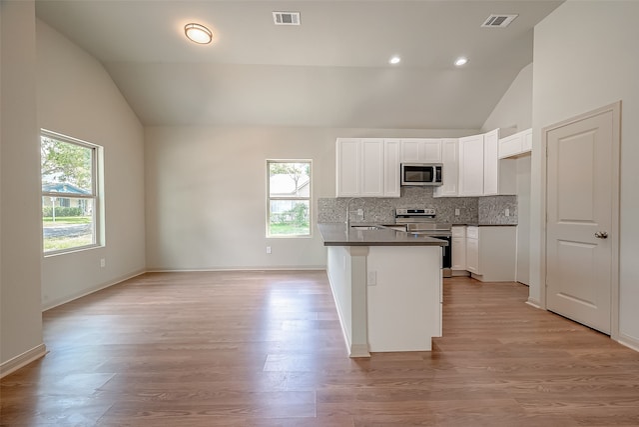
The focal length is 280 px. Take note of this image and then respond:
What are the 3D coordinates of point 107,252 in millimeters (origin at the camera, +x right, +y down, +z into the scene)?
(-3169, 582, 4113)

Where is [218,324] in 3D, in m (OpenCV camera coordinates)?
(-1.02, 1.12, 2.77)

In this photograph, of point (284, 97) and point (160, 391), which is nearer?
point (160, 391)

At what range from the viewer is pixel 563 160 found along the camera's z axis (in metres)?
2.89

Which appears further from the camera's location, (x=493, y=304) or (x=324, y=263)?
(x=324, y=263)

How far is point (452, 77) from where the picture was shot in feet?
14.2

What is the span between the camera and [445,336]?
8.11 ft

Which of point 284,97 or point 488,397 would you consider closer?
point 488,397

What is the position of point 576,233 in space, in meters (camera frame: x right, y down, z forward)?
(2.58, 0.20, 2.76)

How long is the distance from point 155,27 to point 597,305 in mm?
5551

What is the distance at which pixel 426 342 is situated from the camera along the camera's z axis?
7.22 ft

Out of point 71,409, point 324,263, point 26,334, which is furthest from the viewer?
point 324,263

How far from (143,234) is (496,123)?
6.58 meters

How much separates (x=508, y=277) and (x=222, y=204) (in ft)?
16.4

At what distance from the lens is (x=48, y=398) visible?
66.5 inches

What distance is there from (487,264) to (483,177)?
1.40m

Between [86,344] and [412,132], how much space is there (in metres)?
5.43

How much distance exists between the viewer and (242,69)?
414 centimetres

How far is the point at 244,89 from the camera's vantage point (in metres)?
4.40

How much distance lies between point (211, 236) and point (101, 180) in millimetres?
1842

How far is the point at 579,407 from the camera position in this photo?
1.57m

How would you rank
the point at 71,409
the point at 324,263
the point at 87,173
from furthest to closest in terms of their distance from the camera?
the point at 324,263, the point at 87,173, the point at 71,409

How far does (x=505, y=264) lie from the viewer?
4355 millimetres
